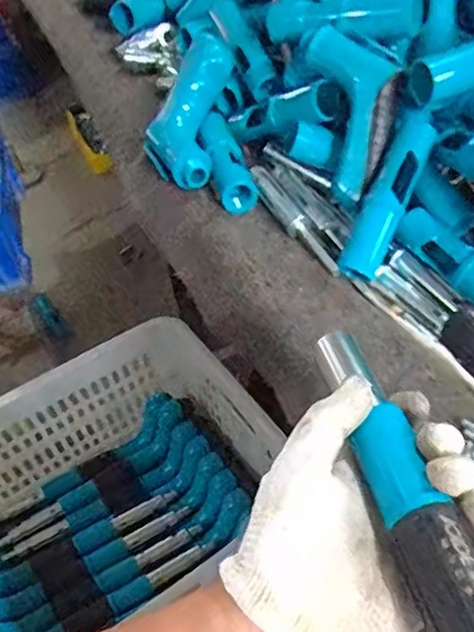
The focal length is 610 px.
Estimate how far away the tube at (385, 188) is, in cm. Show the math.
Endpoints: (426, 110), (353, 275)
Physical size ≈ 13.1 cm
Size in the image = √((426 − 353)² + (275 − 110)²) = 180 px
Depth = focal length × physical size / size in the image = 610 × 13.1 / 180 = 44.4 cm
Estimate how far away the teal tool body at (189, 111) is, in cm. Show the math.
Endpoints: (210, 32), (176, 184)
Physical size ≈ 12.9 cm
Size in the image = √((210 − 176)² + (184 − 32)²) = 156 px
Depth = focal length × physical size / size in the image = 610 × 12.9 / 156 = 50.4 cm
